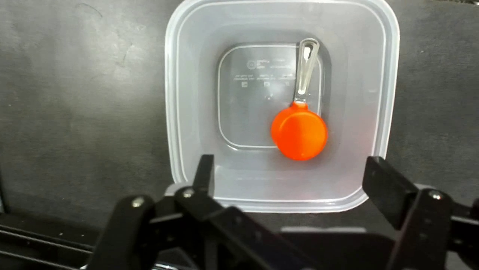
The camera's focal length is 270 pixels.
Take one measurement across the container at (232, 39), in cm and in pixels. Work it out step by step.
Physical span ≈ 17.5 cm
Edges: (165, 106), (392, 106)
Span in pixels = 392 - 165 = 227 px
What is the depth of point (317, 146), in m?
0.269
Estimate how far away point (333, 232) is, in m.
0.095
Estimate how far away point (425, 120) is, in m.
0.302
